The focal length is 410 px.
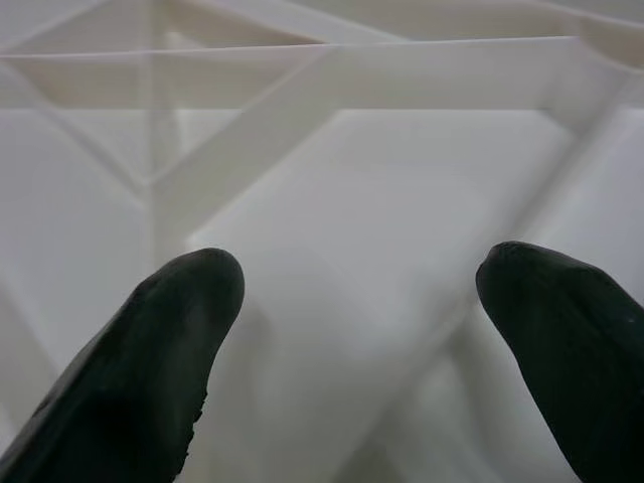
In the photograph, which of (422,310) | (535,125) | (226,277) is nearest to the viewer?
(226,277)

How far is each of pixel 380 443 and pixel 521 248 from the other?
0.195ft

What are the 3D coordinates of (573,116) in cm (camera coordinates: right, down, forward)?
(9.7, -4.9, 16.2)

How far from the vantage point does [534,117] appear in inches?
6.59

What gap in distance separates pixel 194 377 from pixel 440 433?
0.065 m

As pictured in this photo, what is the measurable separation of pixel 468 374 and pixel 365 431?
0.104 feet

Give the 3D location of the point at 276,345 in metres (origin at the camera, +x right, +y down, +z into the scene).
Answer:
(-0.015, 0.032, 0.124)

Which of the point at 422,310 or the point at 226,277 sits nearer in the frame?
the point at 226,277

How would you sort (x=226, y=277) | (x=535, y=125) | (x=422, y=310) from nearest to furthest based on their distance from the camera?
(x=226, y=277), (x=422, y=310), (x=535, y=125)

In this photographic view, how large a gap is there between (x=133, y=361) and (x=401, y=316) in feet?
0.274

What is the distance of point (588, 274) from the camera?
70 millimetres

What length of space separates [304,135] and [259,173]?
0.088 ft

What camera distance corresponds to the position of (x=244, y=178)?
6.50 inches

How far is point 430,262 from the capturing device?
13.6 cm

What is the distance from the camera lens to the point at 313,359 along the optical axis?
0.393 feet

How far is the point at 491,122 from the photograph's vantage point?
0.562ft

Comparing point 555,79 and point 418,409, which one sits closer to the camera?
point 418,409

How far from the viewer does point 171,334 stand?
0.067 meters

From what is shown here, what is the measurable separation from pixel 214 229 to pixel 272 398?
68 mm

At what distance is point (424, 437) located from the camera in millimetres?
104

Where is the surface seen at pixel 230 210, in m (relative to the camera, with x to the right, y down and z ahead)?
(-0.037, -0.012, 0.157)

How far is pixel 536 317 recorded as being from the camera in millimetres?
78

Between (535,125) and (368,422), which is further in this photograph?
(535,125)
